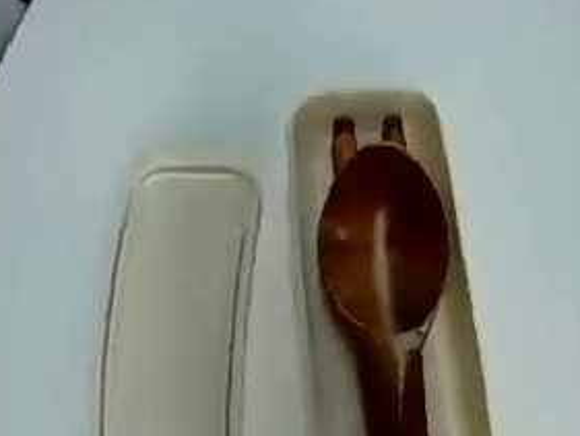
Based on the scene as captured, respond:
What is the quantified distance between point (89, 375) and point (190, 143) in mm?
98

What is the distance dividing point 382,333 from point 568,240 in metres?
0.087

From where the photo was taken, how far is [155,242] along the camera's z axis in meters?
0.162

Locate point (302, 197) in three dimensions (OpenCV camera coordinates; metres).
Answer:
(0.004, -0.008, 0.160)

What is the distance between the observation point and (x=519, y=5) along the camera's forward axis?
0.193 metres

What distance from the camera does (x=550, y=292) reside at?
0.137 metres

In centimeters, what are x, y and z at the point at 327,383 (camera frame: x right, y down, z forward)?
(1.1, 5.2, 13.1)

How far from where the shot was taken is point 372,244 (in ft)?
0.421

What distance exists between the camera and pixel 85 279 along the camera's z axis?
161 millimetres

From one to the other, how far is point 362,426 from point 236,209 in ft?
0.289

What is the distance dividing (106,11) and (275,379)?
0.224m

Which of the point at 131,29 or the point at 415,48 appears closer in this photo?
the point at 415,48

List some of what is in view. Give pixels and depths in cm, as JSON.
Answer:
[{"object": "cutlery case", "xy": [339, 397], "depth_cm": 12.7}]

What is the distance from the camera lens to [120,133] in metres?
0.185

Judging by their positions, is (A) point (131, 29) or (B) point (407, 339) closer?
(B) point (407, 339)

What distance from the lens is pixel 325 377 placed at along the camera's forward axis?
0.435 ft

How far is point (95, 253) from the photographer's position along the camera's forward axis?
6.47 inches

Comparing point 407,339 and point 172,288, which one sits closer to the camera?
point 407,339
